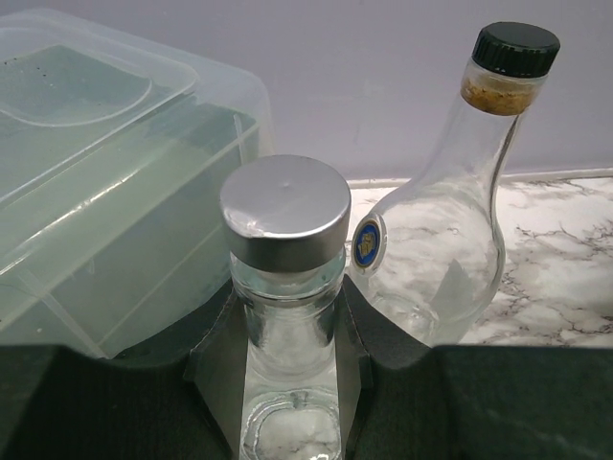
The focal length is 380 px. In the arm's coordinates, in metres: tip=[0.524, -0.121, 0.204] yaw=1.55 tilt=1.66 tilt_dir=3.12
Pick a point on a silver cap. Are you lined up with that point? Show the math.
Silver cap: pixel (285, 203)
Spot straight below the gripper: (287, 431)
Gap right in the picture ≈ -0.003 m
Gap up in the picture ≈ -0.023 m (measured parallel to the ground, though from here the point appears above the landing spot)
Picture right, in the arm's axes = (cos(yaw), sin(yaw)) = (cos(1.55), sin(1.55)) = (0.021, 1.000)
Picture up, in the arm's axes = (-sin(yaw), cos(yaw)) = (-1.000, 0.021)
Move = gap right * picture right + gap up * picture up = -0.003 * (0.021, 1.000) + (-0.023) * (-1.000, 0.021) = (0.023, -0.003) m
Target = tip + move = (0.524, -0.121) + (0.023, -0.003) = (0.547, -0.124) m
Length of the move = sqrt(0.023^2 + (-0.003)^2) = 0.023 m
Lined up (within 0.02 m)? 0.023 >= 0.02, so no
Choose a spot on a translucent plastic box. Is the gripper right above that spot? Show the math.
Translucent plastic box: pixel (126, 129)
Spot straight below the gripper: (287, 431)
Gap right in the picture ≈ -0.075 m
Gap up in the picture ≈ 0.056 m
Picture right, in the arm's axes = (cos(yaw), sin(yaw)) = (cos(1.55), sin(1.55)) = (0.021, 1.000)
Picture up, in the arm's axes = (-sin(yaw), cos(yaw)) = (-1.000, 0.021)
Move = gap right * picture right + gap up * picture up = -0.075 * (0.021, 1.000) + 0.056 * (-1.000, 0.021) = (-0.058, -0.074) m
Target = tip + move = (0.524, -0.121) + (-0.058, -0.074) = (0.466, -0.195) m
Length of the move = sqrt((-0.058)^2 + (-0.074)^2) = 0.094 m
Lined up (within 0.02 m)? 0.094 >= 0.02, so no
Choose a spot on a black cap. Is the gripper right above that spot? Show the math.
Black cap: pixel (518, 50)
Spot straight below the gripper: (287, 431)
Gap right in the picture ≈ 0.076 m
Gap up in the picture ≈ 0.045 m
Picture right, in the arm's axes = (cos(yaw), sin(yaw)) = (cos(1.55), sin(1.55)) = (0.021, 1.000)
Picture up, in the arm's axes = (-sin(yaw), cos(yaw)) = (-1.000, 0.021)
Move = gap right * picture right + gap up * picture up = 0.076 * (0.021, 1.000) + 0.045 * (-1.000, 0.021) = (-0.043, 0.077) m
Target = tip + move = (0.524, -0.121) + (-0.043, 0.077) = (0.481, -0.044) m
Length of the move = sqrt((-0.043)^2 + 0.077^2) = 0.088 m
Lined up (within 0.02 m)? 0.088 >= 0.02, so no
